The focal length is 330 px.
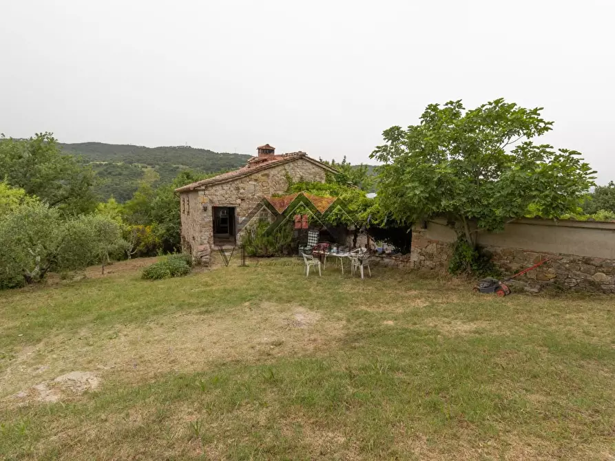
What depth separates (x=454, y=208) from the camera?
7695 mm

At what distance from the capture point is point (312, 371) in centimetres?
388

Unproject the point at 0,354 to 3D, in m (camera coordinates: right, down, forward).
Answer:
(-4.65, 1.88, 4.95)

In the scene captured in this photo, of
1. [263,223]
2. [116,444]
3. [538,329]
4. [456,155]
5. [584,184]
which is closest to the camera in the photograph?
[116,444]

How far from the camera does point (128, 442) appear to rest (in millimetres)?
2766

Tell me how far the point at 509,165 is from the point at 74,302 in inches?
422

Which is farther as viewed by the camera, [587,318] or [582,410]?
[587,318]

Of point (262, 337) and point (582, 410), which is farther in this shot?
point (262, 337)

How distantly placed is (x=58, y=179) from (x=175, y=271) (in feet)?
43.9

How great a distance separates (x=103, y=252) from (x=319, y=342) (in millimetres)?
11055

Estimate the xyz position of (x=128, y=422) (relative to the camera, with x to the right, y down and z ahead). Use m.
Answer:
(-1.65, 1.77, 3.01)

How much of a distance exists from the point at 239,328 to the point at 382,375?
111 inches

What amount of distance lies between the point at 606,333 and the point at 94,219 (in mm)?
13869

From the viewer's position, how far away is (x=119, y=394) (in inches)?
142

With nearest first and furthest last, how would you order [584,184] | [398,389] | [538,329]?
1. [398,389]
2. [538,329]
3. [584,184]

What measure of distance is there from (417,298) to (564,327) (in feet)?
8.45

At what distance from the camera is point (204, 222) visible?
1295 cm

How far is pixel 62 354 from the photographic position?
4906 mm

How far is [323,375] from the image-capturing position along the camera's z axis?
3758mm

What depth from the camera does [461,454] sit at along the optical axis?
2539 millimetres

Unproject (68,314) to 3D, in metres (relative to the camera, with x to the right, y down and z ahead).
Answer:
(-4.98, 1.74, 6.82)

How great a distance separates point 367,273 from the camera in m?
9.75

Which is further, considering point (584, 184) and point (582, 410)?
point (584, 184)
